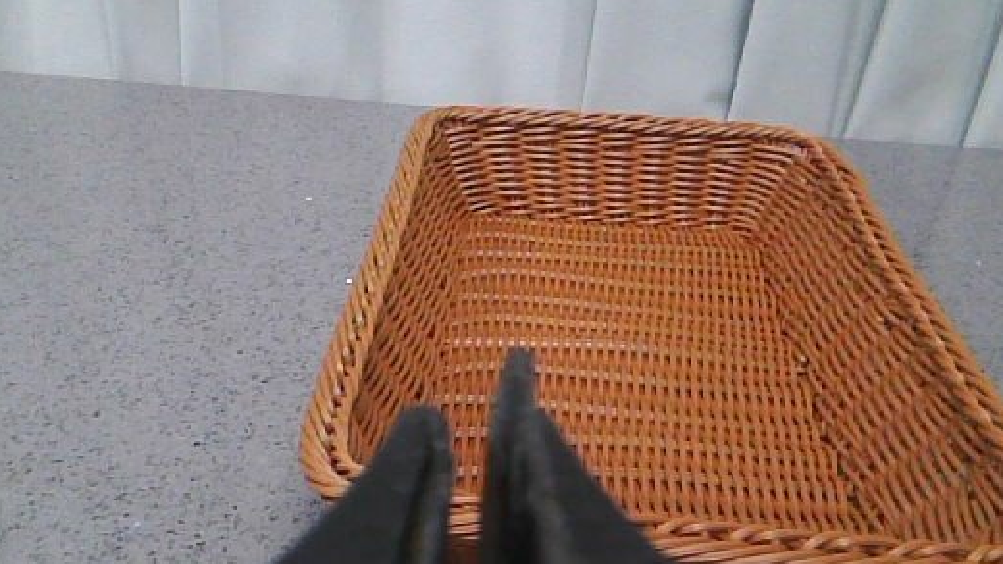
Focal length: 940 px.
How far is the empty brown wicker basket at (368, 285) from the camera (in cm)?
34.6
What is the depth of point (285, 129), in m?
0.696
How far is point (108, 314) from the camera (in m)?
0.472
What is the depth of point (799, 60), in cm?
71.8
